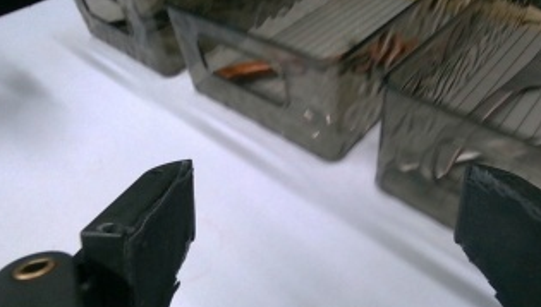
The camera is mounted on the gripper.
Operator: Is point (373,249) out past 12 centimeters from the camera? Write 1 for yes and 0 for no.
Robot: 1
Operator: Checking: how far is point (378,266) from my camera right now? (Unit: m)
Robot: 0.187 meters
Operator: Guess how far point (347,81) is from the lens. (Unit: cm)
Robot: 20.0 centimeters
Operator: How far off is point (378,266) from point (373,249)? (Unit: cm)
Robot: 1.0 centimeters
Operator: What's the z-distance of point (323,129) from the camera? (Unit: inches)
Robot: 8.8 inches
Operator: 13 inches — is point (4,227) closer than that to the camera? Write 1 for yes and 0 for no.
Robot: 1
